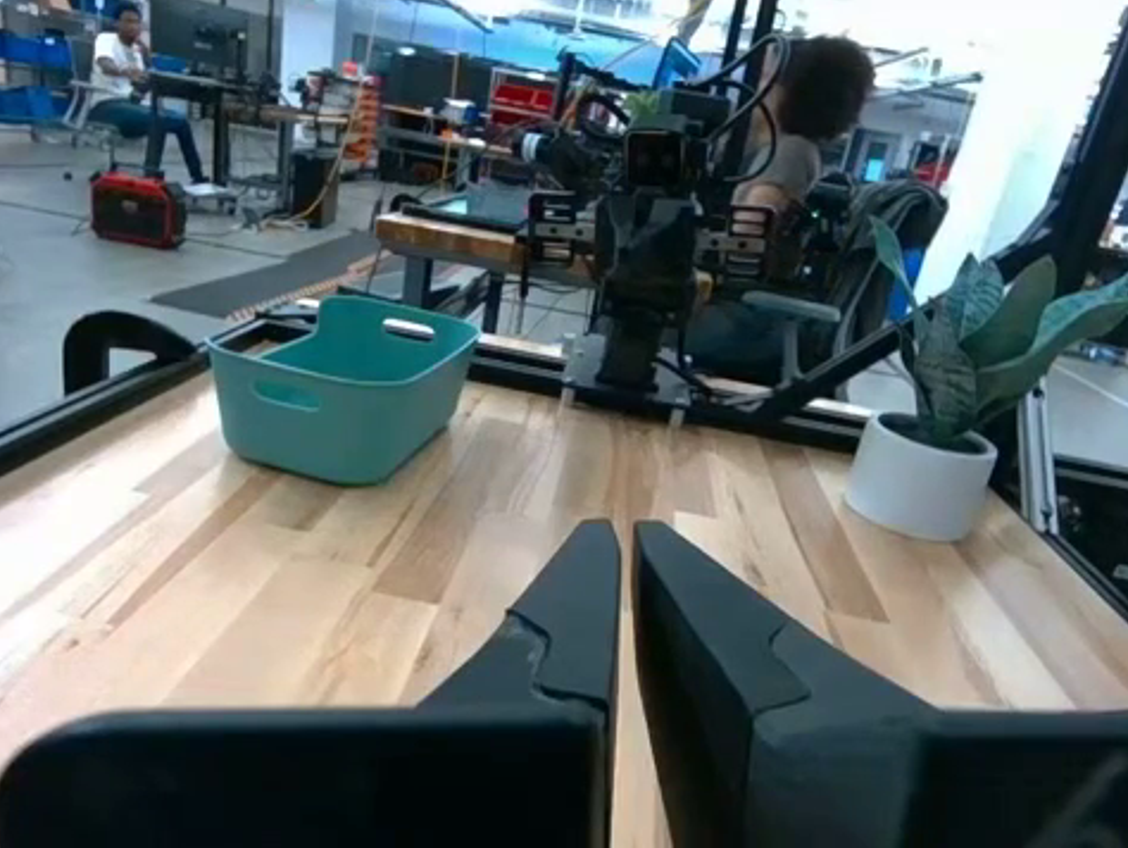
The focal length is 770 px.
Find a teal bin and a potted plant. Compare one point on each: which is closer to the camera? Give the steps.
Teal bin: at (336, 403), depth ≈ 47.7 cm
Potted plant: at (986, 344), depth ≈ 54.4 cm
Depths: 47.7 < 54.4
Answer: teal bin
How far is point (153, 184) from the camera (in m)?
4.226
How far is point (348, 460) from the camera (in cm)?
49.8
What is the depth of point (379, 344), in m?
0.660
